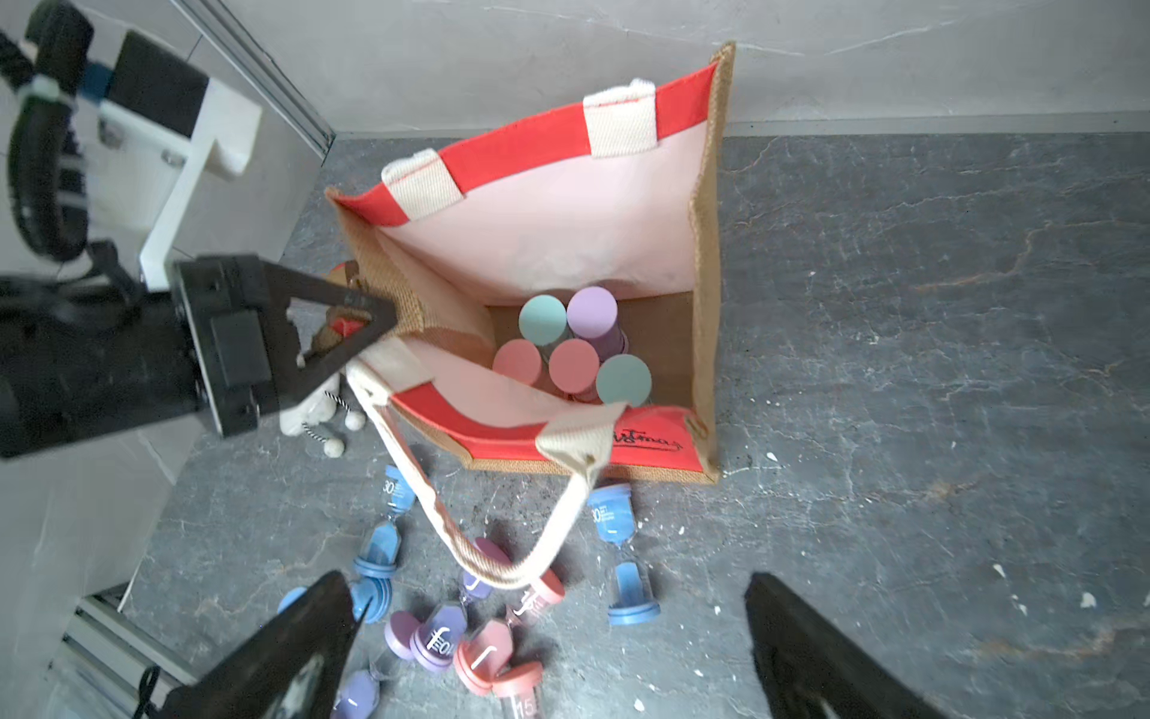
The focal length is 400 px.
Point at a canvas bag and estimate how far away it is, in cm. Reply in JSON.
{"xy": [572, 201], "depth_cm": 27.7}
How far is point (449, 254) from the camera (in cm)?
32.0
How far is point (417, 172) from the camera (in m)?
0.24
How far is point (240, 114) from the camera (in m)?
0.17
